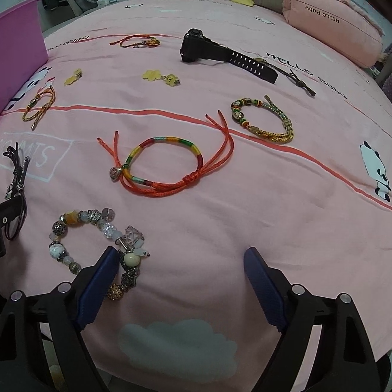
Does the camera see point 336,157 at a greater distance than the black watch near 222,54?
nope
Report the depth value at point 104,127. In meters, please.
0.139 m
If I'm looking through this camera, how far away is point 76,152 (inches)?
5.0 in
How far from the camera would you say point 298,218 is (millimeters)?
119 mm
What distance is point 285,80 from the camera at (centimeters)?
21.4 cm
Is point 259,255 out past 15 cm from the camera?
nope
